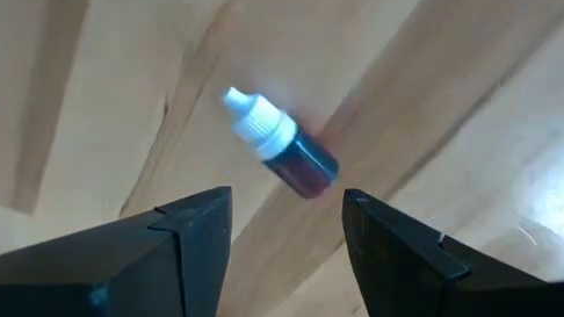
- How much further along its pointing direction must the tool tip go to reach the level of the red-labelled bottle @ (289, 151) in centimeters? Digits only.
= 1.8
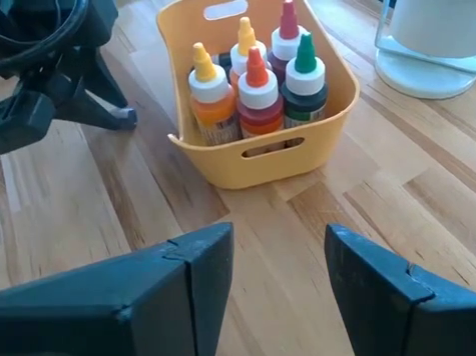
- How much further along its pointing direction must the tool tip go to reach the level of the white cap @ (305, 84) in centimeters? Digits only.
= 13.9
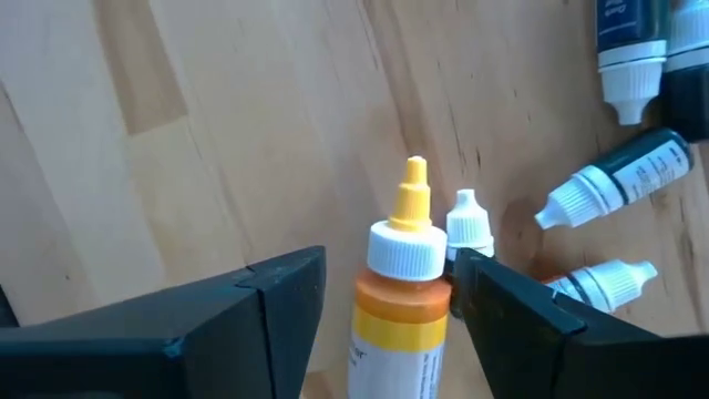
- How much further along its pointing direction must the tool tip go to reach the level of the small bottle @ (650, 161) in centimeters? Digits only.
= 1.5
